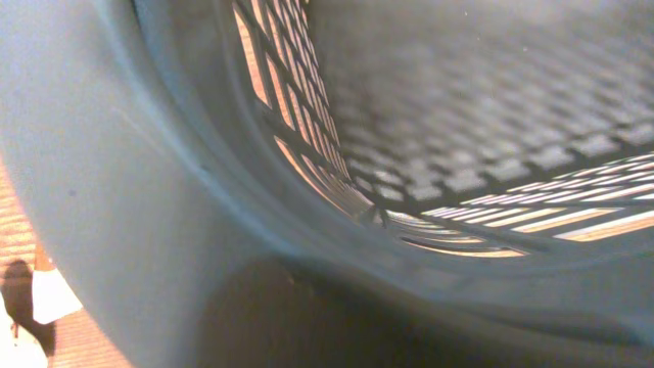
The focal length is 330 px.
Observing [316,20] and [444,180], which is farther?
[316,20]

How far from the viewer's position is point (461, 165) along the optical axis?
27.9cm

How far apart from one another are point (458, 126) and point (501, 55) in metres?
0.08

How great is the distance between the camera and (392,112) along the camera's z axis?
0.954ft

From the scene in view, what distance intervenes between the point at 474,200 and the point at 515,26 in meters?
0.16

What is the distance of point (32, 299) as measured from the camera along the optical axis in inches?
12.51

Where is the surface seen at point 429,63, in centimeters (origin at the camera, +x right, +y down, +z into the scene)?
(9.0, -10.8, 29.5)

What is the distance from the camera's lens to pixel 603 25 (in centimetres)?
28.8

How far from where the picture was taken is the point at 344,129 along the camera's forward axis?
29.1 centimetres

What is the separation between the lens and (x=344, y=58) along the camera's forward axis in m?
0.30

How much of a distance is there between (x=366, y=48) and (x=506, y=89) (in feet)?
0.42

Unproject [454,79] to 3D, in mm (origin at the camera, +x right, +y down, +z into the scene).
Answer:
(110, -93, 291)

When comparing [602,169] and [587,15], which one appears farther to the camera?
[587,15]

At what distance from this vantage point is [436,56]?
0.970ft

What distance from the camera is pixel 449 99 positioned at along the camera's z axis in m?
0.29

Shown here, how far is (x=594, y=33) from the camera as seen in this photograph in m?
0.29

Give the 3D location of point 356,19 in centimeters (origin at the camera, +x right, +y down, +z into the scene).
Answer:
(2.5, -15.2, 30.6)

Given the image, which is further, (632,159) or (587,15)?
(587,15)

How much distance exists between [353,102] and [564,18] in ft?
0.66

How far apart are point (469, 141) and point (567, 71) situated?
4.19 inches

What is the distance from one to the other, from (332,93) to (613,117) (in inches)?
9.32
